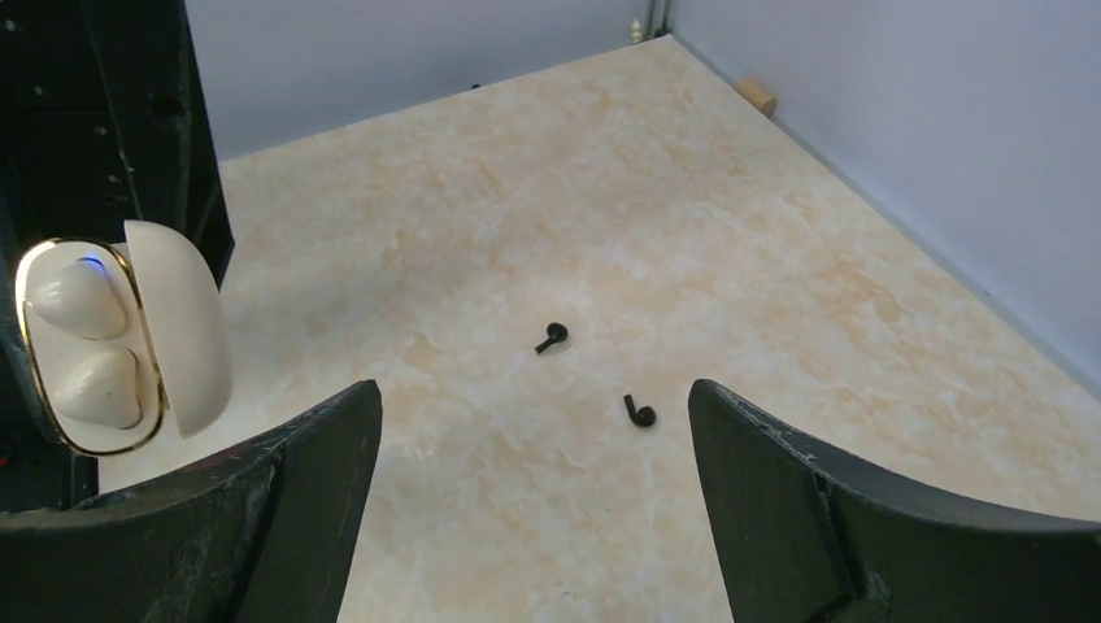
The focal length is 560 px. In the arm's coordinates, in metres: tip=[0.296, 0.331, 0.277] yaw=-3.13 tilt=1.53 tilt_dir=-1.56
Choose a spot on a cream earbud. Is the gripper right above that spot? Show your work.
Cream earbud: pixel (74, 301)
Going straight down, the gripper lands at: (530, 600)
Gap right in the image ≈ -0.104 m
Gap up in the image ≈ 0.003 m
Image right, in the arm's axes = (cos(yaw), sin(yaw)) = (cos(-3.13), sin(-3.13)) = (-1.000, -0.012)
Image up, in the arm's axes = (-sin(yaw), cos(yaw)) = (0.012, -1.000)
Move = gap right × image right + gap up × image up = -0.104 × (-1.000, -0.012) + 0.003 × (0.012, -1.000) = (0.104, -0.002) m
Goal = tip + move = (0.296, 0.331) + (0.104, -0.002) = (0.400, 0.329) m
Distance to move = √(0.104² + (-0.002)²) = 0.104 m
Lined up (within 0.02 m)? 0.104 ≥ 0.02, so no
